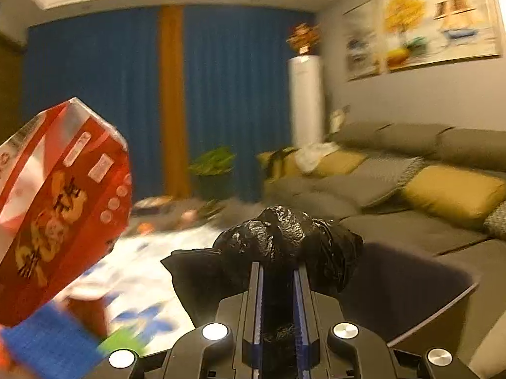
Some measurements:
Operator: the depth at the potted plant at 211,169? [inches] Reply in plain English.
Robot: The potted plant at 211,169 is at a depth of 59.5 inches.
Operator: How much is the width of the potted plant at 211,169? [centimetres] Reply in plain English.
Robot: The potted plant at 211,169 measures 19.0 centimetres across.
